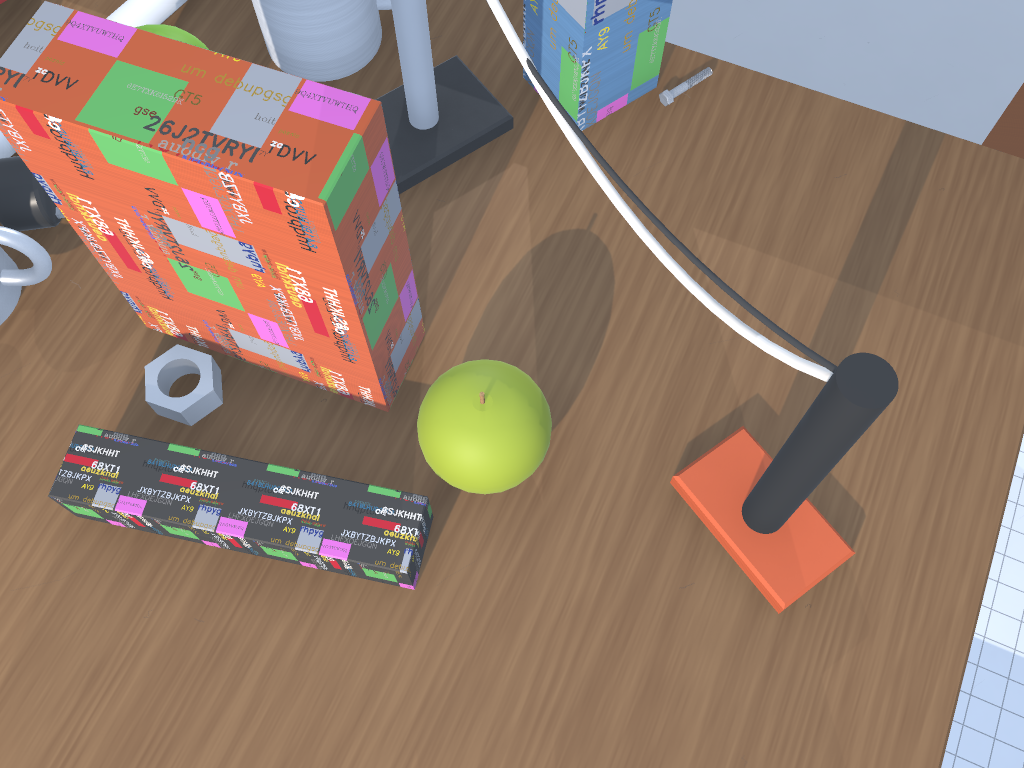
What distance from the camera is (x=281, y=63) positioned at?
67.2cm

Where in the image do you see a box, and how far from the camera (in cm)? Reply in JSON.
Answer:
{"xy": [245, 505], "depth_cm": 50.8}

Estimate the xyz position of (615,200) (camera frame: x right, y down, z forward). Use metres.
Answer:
(0.050, -0.088, 0.465)

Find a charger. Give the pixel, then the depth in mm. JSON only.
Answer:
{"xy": [24, 198], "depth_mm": 592}

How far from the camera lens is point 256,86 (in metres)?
0.405

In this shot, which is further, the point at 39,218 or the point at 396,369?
the point at 39,218

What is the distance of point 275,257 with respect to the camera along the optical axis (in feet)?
1.439

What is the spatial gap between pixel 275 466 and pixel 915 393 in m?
0.372

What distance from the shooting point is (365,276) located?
0.454 meters

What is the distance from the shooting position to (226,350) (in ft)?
1.899

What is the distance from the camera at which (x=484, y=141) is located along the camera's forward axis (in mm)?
646

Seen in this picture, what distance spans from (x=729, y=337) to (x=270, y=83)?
1.028ft

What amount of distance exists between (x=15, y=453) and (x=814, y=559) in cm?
45.5

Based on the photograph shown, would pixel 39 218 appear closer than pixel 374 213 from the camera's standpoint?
No

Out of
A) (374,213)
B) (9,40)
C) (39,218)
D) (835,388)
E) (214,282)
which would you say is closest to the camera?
(835,388)

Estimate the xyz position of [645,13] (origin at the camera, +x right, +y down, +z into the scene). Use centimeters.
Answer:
(8.2, -22.7, 59.3)

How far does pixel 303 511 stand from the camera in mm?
506

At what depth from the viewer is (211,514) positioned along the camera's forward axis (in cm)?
50.6

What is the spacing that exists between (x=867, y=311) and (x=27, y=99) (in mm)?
469
